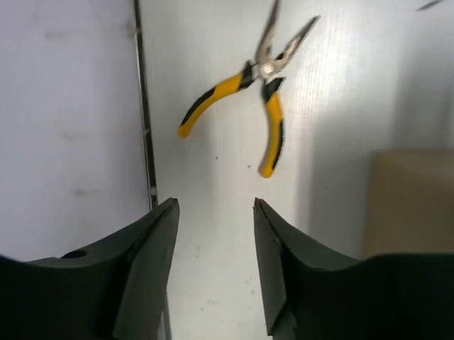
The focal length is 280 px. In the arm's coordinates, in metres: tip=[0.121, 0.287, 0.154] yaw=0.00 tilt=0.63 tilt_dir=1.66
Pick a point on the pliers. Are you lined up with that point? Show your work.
Pliers: at (267, 67)
Spot straight below the gripper: (230, 155)
Gap right in the image ≈ 0.033 m
Gap up in the image ≈ 0.085 m
Image right, in the arm's axes = (cos(yaw), sin(yaw)) = (cos(0.00), sin(0.00)) = (1.000, 0.000)
Image up, in the arm's axes = (-sin(yaw), cos(yaw)) = (0.000, 1.000)
Move = gap right × image right + gap up × image up = 0.033 × (1.000, 0.000) + 0.085 × (0.000, 1.000) = (0.033, 0.085) m
Goal = tip + move = (0.121, 0.287) + (0.033, 0.085) = (0.154, 0.372) m
Length of the move = √(0.033² + 0.085²) = 0.091 m
Lined up (within 0.02 m)? 0.091 ≥ 0.02, so no
